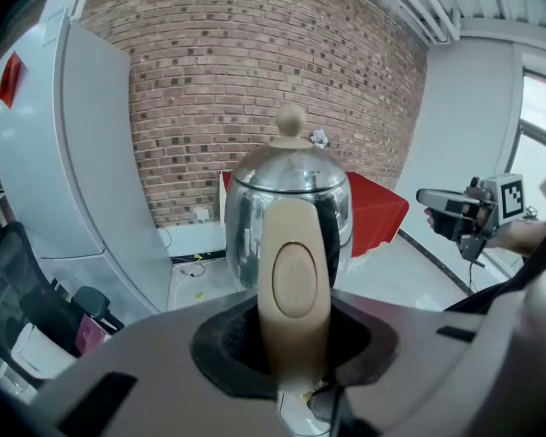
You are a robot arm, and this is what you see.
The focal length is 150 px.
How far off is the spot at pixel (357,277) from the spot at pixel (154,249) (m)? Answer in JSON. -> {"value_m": 1.644}
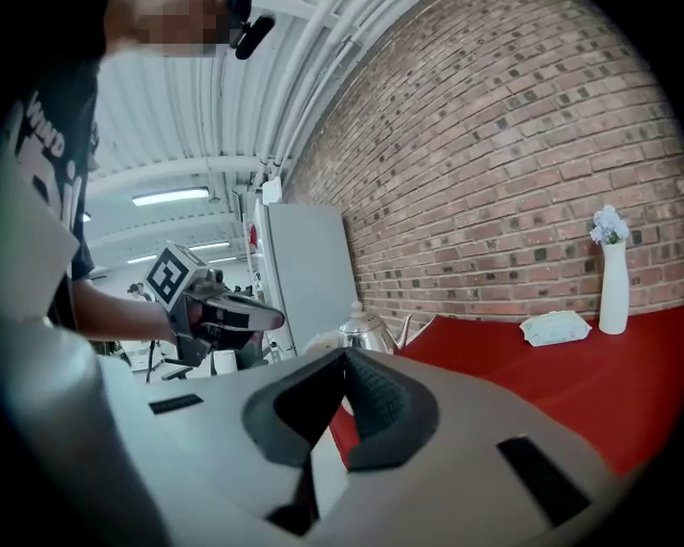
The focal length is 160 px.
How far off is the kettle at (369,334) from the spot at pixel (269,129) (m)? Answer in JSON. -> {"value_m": 1.945}
